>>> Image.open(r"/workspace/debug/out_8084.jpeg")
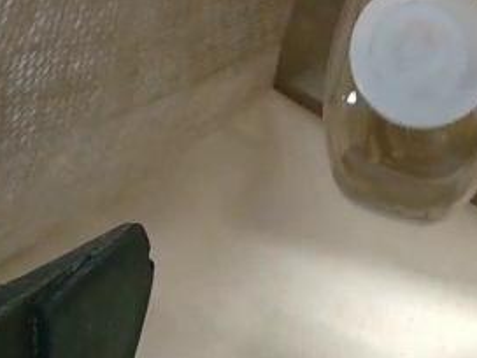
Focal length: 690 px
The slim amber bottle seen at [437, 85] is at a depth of 13 centimetres.
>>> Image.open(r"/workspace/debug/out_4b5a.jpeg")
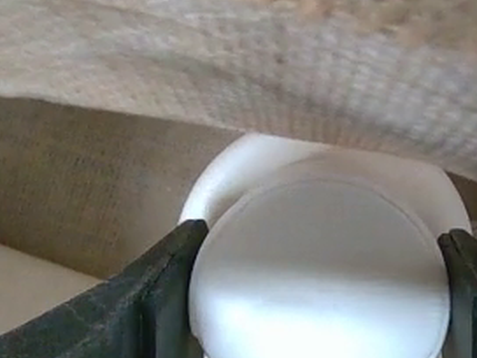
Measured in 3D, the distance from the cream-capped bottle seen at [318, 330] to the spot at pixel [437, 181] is 4 centimetres.
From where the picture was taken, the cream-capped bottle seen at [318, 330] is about 12 centimetres away.
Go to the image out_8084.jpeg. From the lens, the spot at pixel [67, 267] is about 13 centimetres away.
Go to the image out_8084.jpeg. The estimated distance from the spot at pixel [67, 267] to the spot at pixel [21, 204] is 7 centimetres.
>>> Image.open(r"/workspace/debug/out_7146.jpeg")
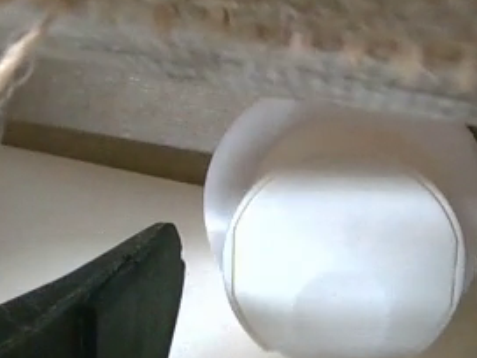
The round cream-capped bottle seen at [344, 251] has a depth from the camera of 13 centimetres.
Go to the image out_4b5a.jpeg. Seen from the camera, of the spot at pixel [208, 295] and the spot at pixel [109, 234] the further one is the spot at pixel [109, 234].
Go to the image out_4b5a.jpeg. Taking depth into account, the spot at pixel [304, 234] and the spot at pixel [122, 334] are 4 centimetres apart.
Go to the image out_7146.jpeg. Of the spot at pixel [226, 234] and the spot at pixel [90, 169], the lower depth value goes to the spot at pixel [226, 234].
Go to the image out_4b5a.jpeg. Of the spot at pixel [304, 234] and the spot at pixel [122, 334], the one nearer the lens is the spot at pixel [122, 334].
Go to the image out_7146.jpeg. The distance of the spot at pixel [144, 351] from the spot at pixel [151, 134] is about 17 centimetres.
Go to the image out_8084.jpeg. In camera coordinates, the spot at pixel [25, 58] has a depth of 16 centimetres.
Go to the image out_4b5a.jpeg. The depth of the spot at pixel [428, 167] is 14 centimetres.
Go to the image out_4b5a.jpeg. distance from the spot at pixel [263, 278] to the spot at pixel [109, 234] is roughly 17 centimetres
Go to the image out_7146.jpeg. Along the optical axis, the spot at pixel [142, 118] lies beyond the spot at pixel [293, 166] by 16 centimetres.
